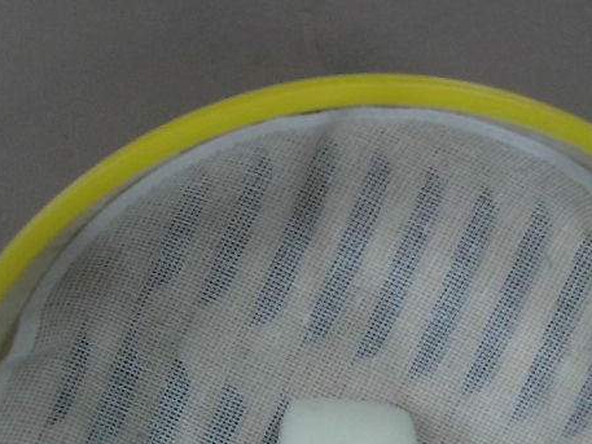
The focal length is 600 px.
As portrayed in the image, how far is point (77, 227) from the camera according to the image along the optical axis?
148 mm

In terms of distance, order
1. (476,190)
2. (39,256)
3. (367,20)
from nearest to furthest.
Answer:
(39,256), (476,190), (367,20)

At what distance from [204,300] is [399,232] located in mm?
59

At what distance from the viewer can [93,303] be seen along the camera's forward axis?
0.169 m

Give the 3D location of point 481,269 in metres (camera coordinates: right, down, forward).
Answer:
(0.053, 0.014, 0.170)

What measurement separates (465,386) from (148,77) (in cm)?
13.5

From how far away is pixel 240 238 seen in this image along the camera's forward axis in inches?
6.69

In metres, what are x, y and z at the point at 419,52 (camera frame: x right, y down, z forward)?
(0.039, -0.054, 0.189)

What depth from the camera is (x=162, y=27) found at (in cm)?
19.1

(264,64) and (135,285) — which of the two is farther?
(264,64)

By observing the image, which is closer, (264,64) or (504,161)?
(504,161)

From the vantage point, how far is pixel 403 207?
16.8 cm

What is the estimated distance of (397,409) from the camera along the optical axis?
0.162 meters

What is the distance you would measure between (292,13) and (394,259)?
0.084m

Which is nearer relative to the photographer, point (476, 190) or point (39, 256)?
point (39, 256)

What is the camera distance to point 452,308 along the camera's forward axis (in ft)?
0.562

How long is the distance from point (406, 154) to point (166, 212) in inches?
2.60

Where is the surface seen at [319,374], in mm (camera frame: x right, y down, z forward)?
(7, 44, 174)

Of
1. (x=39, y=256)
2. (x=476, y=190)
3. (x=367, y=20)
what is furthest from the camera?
(x=367, y=20)

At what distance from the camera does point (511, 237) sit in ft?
0.551

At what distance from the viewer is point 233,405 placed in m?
0.175

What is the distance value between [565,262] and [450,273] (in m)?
0.033

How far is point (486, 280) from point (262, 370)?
6.9 cm
